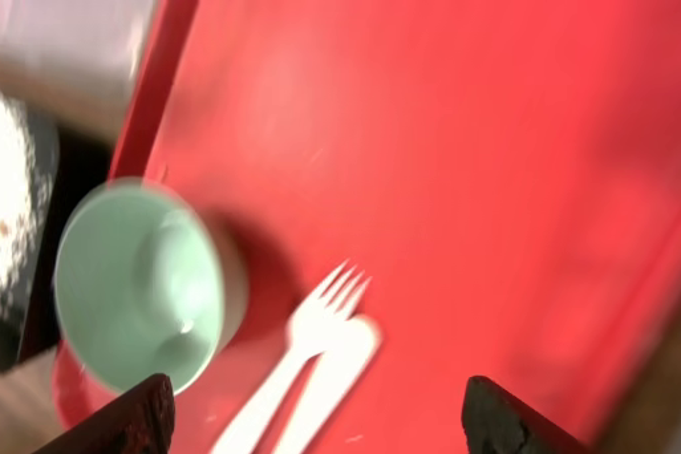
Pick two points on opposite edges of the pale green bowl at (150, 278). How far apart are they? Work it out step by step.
Physical size ≈ 11.2 cm
Edges: (84, 364), (197, 217)
Size in the image = sqrt((197 - 84)^2 + (364 - 217)^2) = 185 px
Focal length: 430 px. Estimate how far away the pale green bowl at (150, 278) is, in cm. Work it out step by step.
Depth = focal length * physical size / size in the image = 430 * 11.2 / 185 = 26.0 cm
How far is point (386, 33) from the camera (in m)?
0.220
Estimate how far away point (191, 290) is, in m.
0.273
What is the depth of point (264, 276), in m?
0.254
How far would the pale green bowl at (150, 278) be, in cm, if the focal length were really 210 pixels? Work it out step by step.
Depth = focal length * physical size / size in the image = 210 * 11.2 / 185 = 12.7 cm
